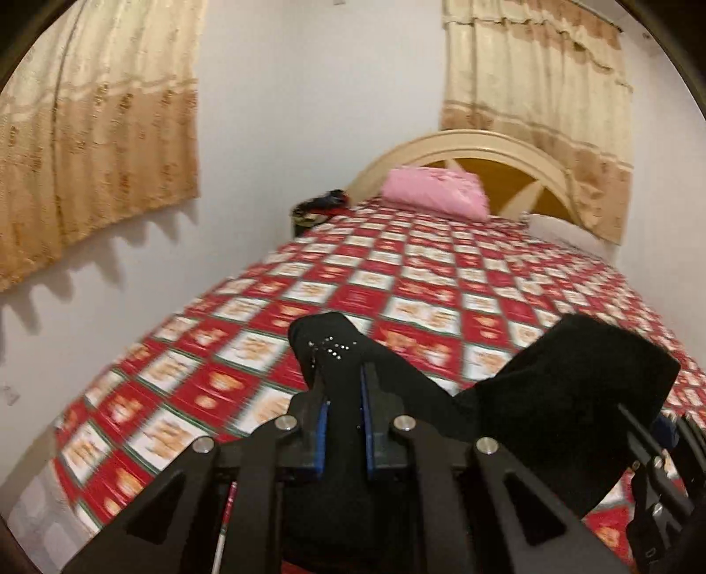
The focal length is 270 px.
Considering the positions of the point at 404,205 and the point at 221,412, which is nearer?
the point at 221,412

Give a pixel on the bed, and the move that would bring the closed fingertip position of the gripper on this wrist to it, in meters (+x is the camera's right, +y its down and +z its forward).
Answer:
(441, 283), offset (0.227, -0.077, 0.477)

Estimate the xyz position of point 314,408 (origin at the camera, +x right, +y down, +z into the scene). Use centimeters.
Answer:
(-1.1, 4.0, 9.5)

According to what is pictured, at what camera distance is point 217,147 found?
3.850 ft

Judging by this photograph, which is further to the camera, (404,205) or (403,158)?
(403,158)

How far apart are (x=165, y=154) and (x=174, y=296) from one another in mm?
697

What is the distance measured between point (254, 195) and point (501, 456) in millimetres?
1816

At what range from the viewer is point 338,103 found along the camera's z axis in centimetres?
151.5

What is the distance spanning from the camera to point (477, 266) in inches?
28.34

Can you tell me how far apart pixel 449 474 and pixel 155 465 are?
299 mm

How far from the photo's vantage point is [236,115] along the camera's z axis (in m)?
1.192

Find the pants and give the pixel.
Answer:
(569, 398)

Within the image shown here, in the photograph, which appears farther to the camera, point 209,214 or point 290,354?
point 209,214

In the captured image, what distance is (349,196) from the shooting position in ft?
5.841

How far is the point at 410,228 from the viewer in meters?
1.006

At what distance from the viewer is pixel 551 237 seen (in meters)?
1.135

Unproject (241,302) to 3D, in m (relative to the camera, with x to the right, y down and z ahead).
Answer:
(-0.201, 0.002, 0.499)

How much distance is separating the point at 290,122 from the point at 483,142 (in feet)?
4.455

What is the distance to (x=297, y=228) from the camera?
1.568m
